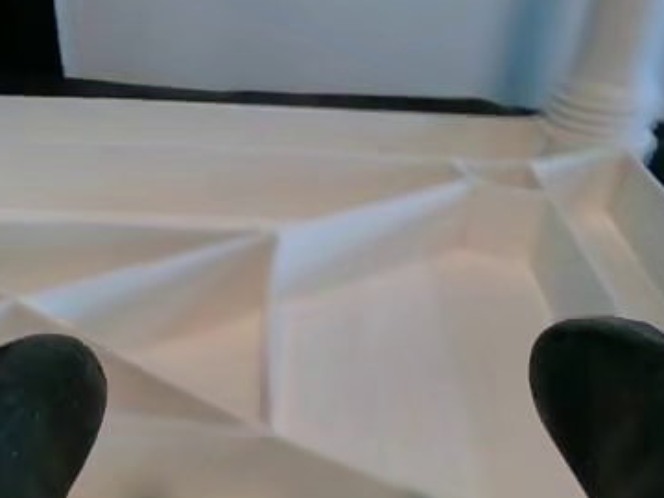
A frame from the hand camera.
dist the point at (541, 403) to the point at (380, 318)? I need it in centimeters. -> I'd say 16.1 centimeters.
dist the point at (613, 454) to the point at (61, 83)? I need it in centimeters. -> I'd say 47.3 centimeters.
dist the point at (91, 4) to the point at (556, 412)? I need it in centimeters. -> I'd say 45.5 centimeters.
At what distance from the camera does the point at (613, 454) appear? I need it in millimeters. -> That's 86 millimeters.
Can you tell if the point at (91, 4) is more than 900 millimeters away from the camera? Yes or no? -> no
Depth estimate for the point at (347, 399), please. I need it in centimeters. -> About 22.6 centimeters.
